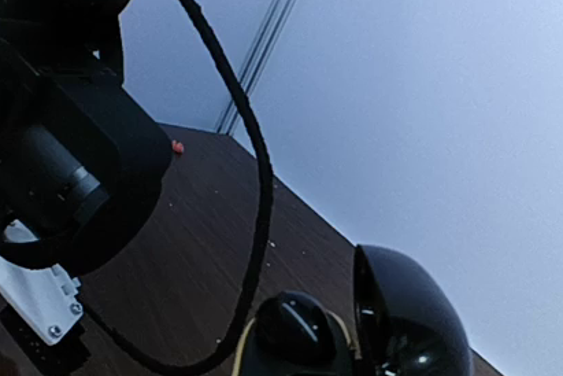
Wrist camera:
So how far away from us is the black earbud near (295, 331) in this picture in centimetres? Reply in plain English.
The black earbud near (295, 331) is at a depth of 8.5 centimetres.
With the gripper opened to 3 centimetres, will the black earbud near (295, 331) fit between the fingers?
yes
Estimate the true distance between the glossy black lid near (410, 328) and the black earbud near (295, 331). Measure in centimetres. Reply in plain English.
The straight-line distance between the glossy black lid near (410, 328) and the black earbud near (295, 331) is 2.3 centimetres.
